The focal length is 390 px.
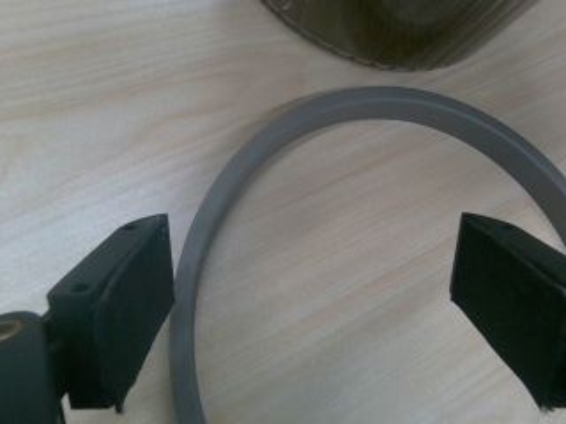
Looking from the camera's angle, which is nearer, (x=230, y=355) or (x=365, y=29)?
(x=230, y=355)

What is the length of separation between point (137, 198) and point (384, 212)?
10.6 centimetres

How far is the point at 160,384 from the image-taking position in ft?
0.429

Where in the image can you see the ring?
(273, 151)

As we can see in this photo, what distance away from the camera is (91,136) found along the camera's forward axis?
0.484ft

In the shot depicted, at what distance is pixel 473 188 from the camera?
194 millimetres

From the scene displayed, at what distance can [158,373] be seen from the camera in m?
0.131

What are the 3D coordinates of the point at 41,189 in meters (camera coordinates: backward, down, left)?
(-0.137, -0.008, 0.088)

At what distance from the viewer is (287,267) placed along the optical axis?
6.10 inches

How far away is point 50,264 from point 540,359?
0.142m

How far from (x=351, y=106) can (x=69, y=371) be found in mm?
156

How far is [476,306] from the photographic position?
0.293 feet

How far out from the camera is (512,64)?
0.229 meters

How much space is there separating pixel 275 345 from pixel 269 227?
4.6 centimetres

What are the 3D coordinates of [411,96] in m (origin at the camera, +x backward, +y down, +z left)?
(-0.187, -0.056, -0.062)

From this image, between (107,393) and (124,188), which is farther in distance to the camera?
(124,188)

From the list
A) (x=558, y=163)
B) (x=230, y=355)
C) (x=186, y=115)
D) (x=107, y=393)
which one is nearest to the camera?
(x=107, y=393)

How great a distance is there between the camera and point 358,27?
0.173 m
